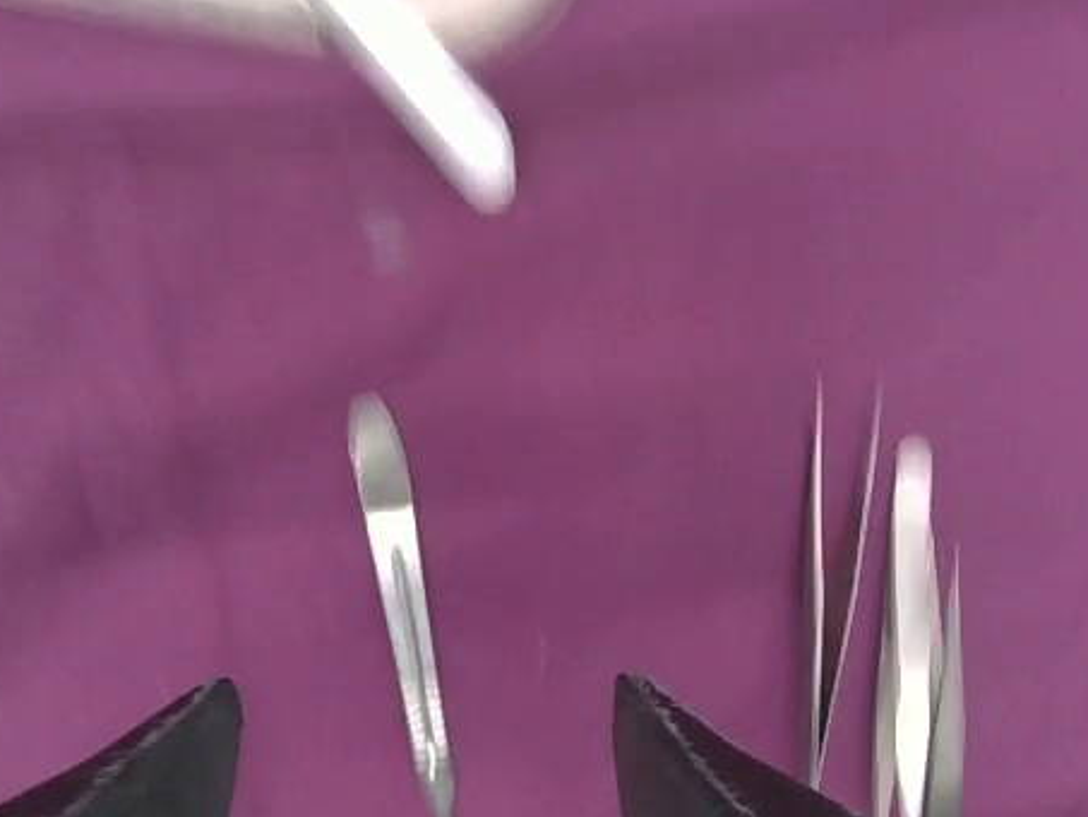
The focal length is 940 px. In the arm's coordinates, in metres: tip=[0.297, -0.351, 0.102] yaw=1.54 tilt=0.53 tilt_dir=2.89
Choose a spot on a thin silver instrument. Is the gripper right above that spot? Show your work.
Thin silver instrument: pixel (375, 445)
Spot straight below the gripper: (397, 531)
Offset right in the picture ≈ -0.005 m
Offset up in the picture ≈ 0.021 m
Picture right, in the arm's axes = (cos(yaw), sin(yaw)) = (cos(1.54), sin(1.54)) = (0.031, 1.000)
Picture up, in the arm's axes = (-sin(yaw), cos(yaw)) = (-1.000, 0.031)
Move = offset right × picture right + offset up × picture up = -0.005 × (0.031, 1.000) + 0.021 × (-1.000, 0.031) = (-0.021, -0.004) m
Target = tip + move = (0.297, -0.351) + (-0.021, -0.004) = (0.276, -0.355) m
Length of the move = √((-0.021)² + (-0.004)²) = 0.021 m
Lined up (within 0.02 m)? 0.021 ≥ 0.02, so no
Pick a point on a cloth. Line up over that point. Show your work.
Cloth: pixel (56, 289)
Spot straight below the gripper: (397, 531)
Offset right in the picture ≈ -0.070 m
Offset up in the picture ≈ 0.057 m
Picture right, in the arm's axes = (cos(yaw), sin(yaw)) = (cos(1.54), sin(1.54)) = (0.031, 1.000)
Picture up, in the arm's axes = (-sin(yaw), cos(yaw)) = (-1.000, 0.031)
Move = offset right × picture right + offset up × picture up = -0.070 × (0.031, 1.000) + 0.057 × (-1.000, 0.031) = (-0.059, -0.068) m
Target = tip + move = (0.297, -0.351) + (-0.059, -0.068) = (0.238, -0.419) m
Length of the move = √((-0.059)² + (-0.068)²) = 0.090 m
Lined up to begin with (within 0.02 m)? 0.090 ≥ 0.02, so no
